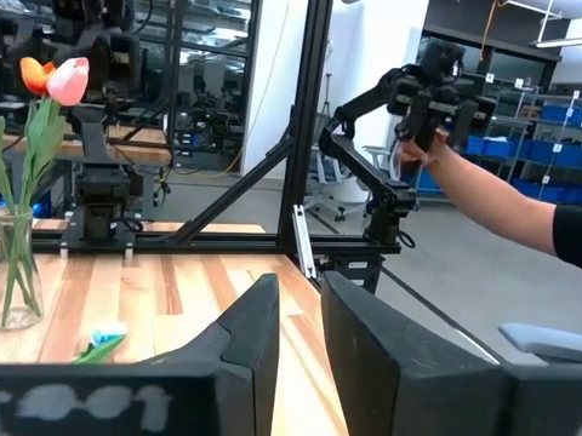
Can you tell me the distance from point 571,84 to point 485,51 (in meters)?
1.109

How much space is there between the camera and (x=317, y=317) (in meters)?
0.587

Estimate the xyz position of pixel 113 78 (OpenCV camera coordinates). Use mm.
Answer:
(-238, -188, 513)

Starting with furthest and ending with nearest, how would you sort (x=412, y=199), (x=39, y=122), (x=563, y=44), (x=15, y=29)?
(x=563, y=44) > (x=412, y=199) > (x=15, y=29) > (x=39, y=122)

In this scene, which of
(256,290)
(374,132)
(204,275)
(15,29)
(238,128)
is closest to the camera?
(256,290)

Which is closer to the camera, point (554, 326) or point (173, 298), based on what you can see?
point (173, 298)

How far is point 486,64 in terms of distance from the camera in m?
4.986

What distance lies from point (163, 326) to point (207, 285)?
13.7 cm

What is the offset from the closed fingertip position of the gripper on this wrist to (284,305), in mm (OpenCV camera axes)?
(-15, 116, 499)

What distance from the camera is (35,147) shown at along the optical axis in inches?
15.78

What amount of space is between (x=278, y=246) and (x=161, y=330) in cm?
35.5

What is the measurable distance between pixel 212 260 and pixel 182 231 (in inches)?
3.19

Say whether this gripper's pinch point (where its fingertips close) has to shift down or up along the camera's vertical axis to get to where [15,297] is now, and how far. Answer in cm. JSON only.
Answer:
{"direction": "down", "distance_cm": 7.5}

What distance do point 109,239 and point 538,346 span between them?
2.847 feet

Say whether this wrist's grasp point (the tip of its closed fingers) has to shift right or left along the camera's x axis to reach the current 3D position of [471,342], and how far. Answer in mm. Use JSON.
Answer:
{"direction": "right", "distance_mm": 1008}

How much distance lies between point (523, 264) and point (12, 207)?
412.3 cm

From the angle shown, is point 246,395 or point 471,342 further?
point 471,342

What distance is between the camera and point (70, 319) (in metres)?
0.486

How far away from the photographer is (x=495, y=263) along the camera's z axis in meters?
3.631

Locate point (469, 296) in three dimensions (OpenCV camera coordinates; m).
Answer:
(1.263, 0.556, 2.843)

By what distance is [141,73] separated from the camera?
1.831ft

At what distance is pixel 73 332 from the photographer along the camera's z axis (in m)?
0.459

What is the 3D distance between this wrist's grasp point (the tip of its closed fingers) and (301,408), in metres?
0.342

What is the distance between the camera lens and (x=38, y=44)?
18.56 inches

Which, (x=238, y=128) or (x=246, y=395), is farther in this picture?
(x=238, y=128)

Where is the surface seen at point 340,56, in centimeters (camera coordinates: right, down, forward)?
(51.2, -170.6, 418.4)

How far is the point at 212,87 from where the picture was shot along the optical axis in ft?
14.364
